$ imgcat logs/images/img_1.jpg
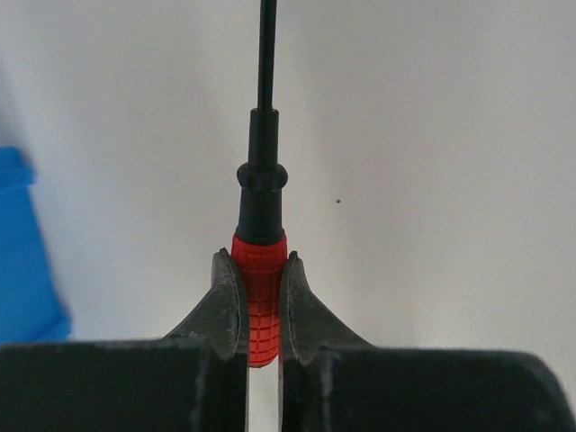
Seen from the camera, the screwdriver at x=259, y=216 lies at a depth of twelve centimetres.
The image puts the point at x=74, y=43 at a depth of twenty-seven centimetres.
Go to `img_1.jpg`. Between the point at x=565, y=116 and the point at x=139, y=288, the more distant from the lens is the point at x=139, y=288.
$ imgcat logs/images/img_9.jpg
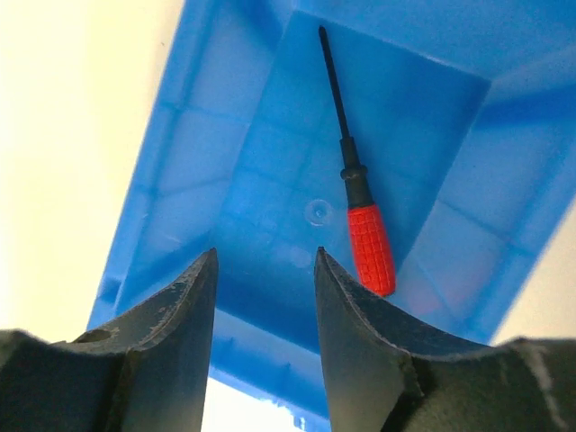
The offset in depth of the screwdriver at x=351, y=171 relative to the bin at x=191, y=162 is five centimetres.
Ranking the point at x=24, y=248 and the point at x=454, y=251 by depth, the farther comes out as the point at x=24, y=248.
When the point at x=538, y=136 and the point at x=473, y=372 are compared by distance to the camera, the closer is the point at x=473, y=372.
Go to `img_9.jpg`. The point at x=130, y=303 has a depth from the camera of eighteen centimetres.
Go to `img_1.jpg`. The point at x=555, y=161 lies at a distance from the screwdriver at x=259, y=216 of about twenty-four centimetres.
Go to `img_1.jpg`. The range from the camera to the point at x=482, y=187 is twenty-seven centimetres.
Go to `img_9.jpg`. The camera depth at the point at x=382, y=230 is twenty-four centimetres.
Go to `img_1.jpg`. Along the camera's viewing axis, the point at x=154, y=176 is twenty-nine centimetres out.
